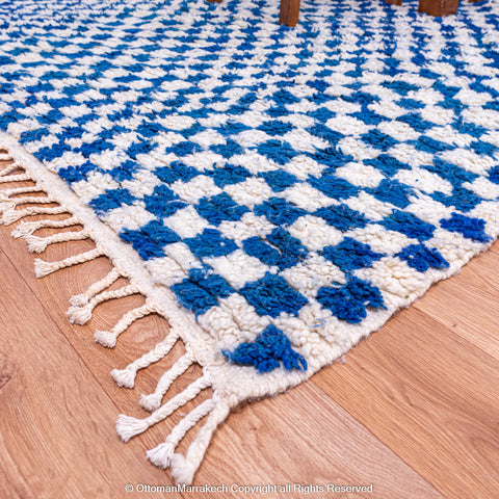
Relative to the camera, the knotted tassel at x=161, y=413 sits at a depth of 46.1 centimeters.
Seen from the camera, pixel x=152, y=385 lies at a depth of 48.7 centimeters.
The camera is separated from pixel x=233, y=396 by 46.6 centimeters.
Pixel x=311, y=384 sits 49.2 centimeters from the camera.
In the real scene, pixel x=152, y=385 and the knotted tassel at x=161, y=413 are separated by 3.3 centimeters, point to point.
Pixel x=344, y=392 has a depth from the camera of 48.7 centimeters.
